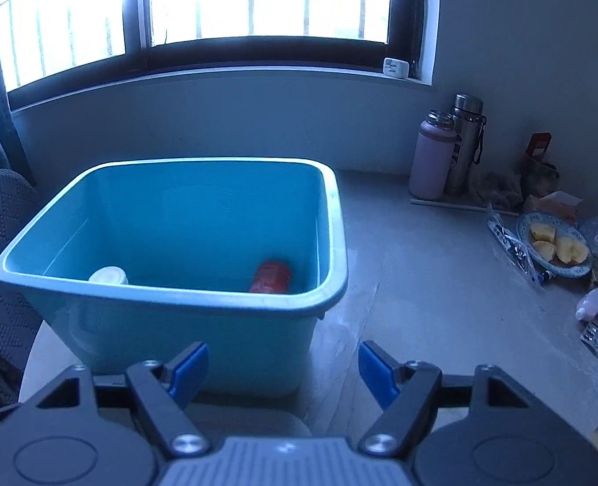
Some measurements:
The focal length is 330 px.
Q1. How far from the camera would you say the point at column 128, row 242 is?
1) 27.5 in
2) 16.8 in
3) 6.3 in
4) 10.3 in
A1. 2) 16.8 in

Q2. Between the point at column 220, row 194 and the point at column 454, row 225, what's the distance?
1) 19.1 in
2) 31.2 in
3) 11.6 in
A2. 1) 19.1 in

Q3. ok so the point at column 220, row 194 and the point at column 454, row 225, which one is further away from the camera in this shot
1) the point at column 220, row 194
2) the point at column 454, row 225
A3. 2) the point at column 454, row 225

